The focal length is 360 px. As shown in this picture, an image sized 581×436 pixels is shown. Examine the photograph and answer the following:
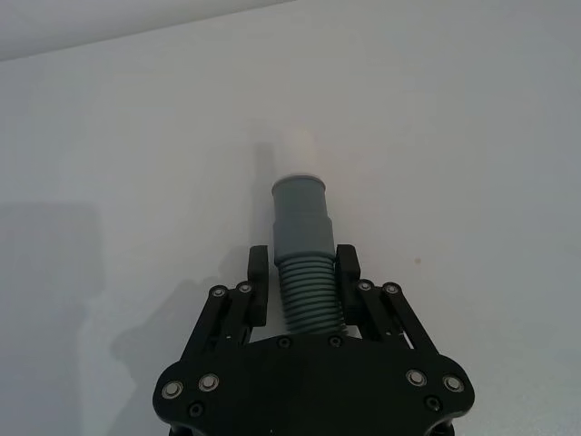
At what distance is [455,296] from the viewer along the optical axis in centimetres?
16.1

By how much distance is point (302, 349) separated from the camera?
10.4 centimetres

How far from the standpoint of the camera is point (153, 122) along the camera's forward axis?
0.628ft

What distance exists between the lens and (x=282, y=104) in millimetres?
196

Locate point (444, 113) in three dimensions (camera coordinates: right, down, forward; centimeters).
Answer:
(8.7, -6.0, 20.1)

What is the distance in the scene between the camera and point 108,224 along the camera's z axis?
172 mm

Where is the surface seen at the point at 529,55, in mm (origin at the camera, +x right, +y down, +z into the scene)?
(157, -107, 231)

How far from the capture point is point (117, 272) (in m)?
0.164

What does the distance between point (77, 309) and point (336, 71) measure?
18.1cm

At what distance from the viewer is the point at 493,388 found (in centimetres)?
14.8

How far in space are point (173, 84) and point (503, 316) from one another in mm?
206

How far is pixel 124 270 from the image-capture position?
164 mm

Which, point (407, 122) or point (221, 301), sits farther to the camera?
point (407, 122)

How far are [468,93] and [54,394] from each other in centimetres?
25.9

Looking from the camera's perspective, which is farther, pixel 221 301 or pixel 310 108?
pixel 310 108

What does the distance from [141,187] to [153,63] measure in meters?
0.083

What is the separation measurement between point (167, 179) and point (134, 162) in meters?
0.021

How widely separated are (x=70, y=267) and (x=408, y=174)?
170 mm

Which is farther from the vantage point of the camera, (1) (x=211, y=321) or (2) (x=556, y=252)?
(2) (x=556, y=252)

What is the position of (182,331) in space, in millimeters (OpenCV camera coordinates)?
(-48, 50, 160)

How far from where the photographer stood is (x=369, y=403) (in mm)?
89
